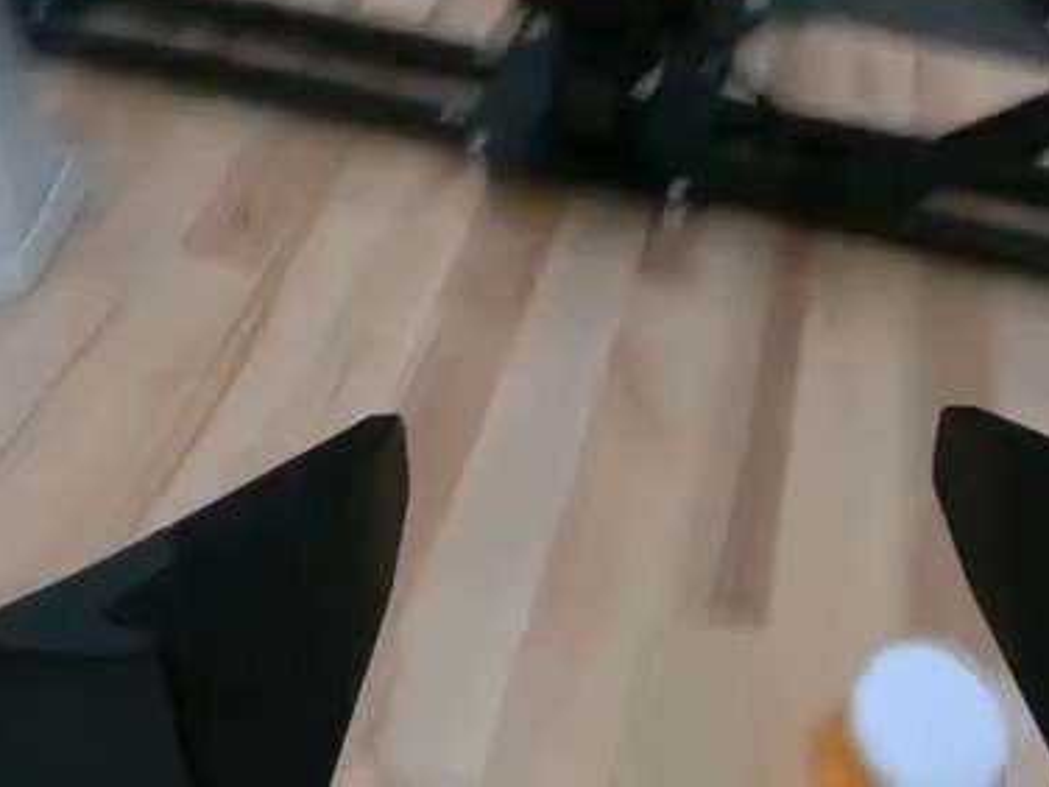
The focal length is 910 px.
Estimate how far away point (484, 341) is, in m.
0.420
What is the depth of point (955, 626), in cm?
34.8
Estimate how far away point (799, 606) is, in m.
0.349
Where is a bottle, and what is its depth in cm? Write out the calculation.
Location: (919, 721)
Opposite edges: (843, 713), (1000, 713)
Span in pixels = 1000 − 843 = 157 px
Physical span ≈ 4.6 cm
Distance = focal length × physical span ÷ span in pixels = 910 × 4.6 ÷ 157 = 26.7 cm
